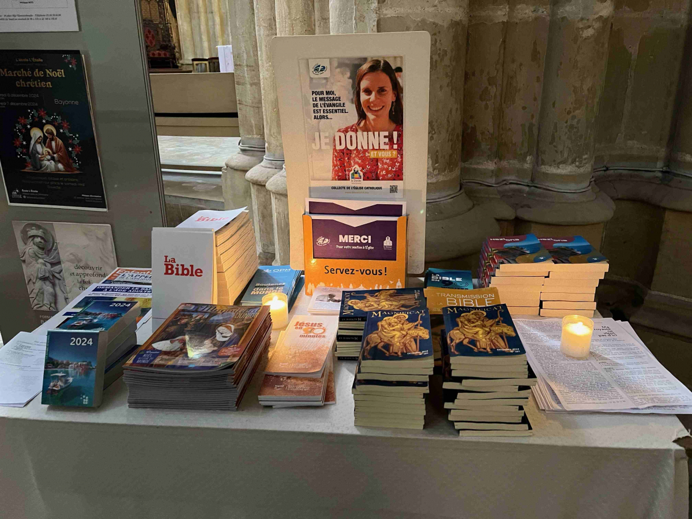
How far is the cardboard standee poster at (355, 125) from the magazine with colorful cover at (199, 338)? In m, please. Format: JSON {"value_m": 0.51}
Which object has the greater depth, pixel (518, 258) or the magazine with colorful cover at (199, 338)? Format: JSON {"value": "pixel (518, 258)"}
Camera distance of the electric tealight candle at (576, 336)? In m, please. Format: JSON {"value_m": 1.26}
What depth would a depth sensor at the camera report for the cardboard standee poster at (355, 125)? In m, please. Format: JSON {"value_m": 1.40}
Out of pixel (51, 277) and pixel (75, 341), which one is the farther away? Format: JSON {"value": "pixel (51, 277)"}
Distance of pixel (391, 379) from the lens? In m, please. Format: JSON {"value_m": 1.12}
